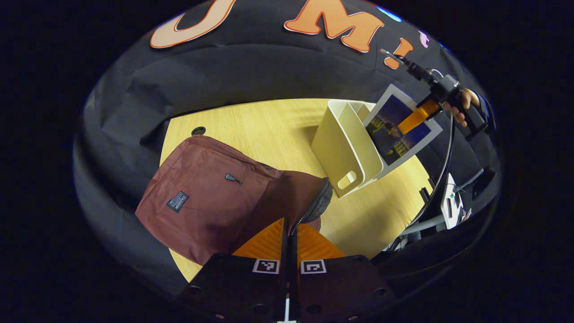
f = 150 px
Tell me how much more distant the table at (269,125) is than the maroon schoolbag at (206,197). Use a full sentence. The table at (269,125) is farther from the camera than the maroon schoolbag at (206,197) by 260 mm.
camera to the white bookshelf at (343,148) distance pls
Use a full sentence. The white bookshelf at (343,148) lies at roughly 340 mm from the camera.
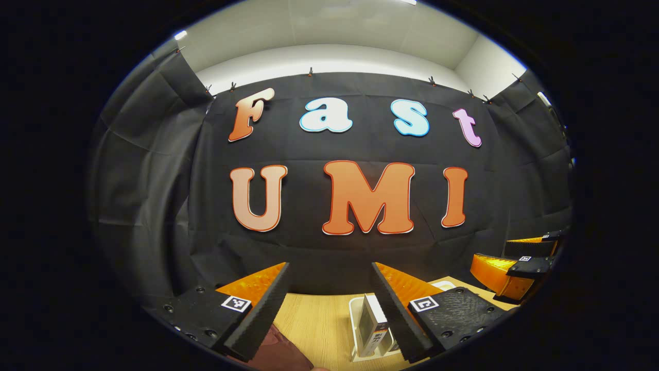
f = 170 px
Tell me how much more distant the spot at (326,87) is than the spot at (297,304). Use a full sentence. The spot at (326,87) is farther from the camera than the spot at (297,304) by 178 mm.
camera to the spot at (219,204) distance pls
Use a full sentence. The spot at (219,204) lies at roughly 707 mm from the camera.
